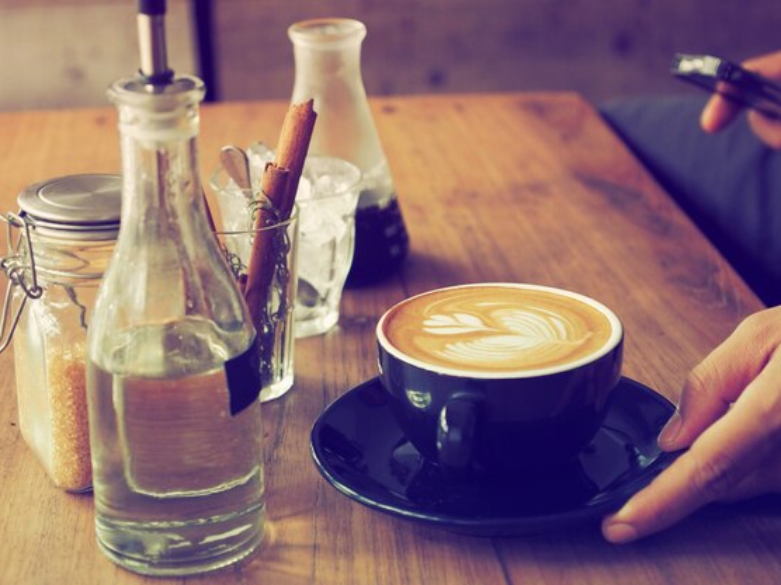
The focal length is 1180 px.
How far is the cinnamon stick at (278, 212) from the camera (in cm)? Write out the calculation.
Edges: (310, 99), (253, 323)
Physical size ≈ 15.9 cm
Apparent size = √((310 − 253)² + (323 − 99)²) = 231 px
Distance from the camera = focal length × physical size ÷ apparent size = 1180 × 15.9 ÷ 231 = 81.2 cm
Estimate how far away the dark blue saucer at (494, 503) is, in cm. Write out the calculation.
Edges: (312, 455), (678, 455)
Physical size ≈ 22.2 cm
Apparent size = 678 − 312 = 366 px
Distance from the camera = focal length × physical size ÷ apparent size = 1180 × 22.2 ÷ 366 = 71.6 cm
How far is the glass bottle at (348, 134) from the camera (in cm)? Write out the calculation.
Edges: (320, 18), (372, 282)
Physical size ≈ 24.4 cm
Apparent size = √((372 − 320)² + (282 − 18)²) = 269 px
Distance from the camera = focal length × physical size ÷ apparent size = 1180 × 24.4 ÷ 269 = 107.0 cm
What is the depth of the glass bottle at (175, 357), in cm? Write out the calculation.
Edges: (141, 75), (172, 577)
Physical size ≈ 26.9 cm
Apparent size = √((172 − 141)² + (577 − 75)²) = 503 px
Distance from the camera = focal length × physical size ÷ apparent size = 1180 × 26.9 ÷ 503 = 63.1 cm
